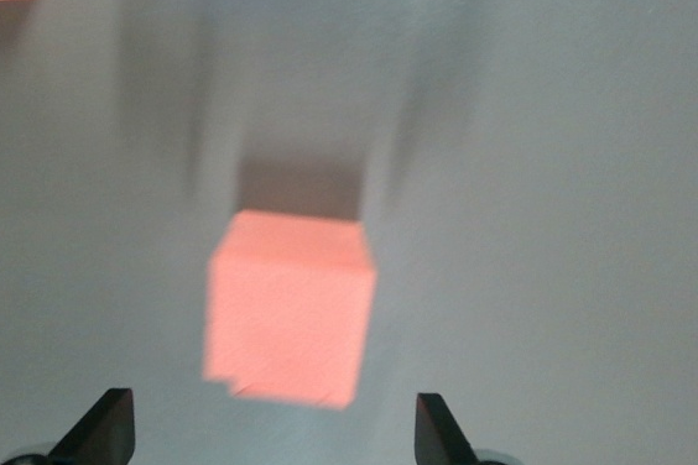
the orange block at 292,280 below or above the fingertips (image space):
above
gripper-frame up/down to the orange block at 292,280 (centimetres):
up by 4
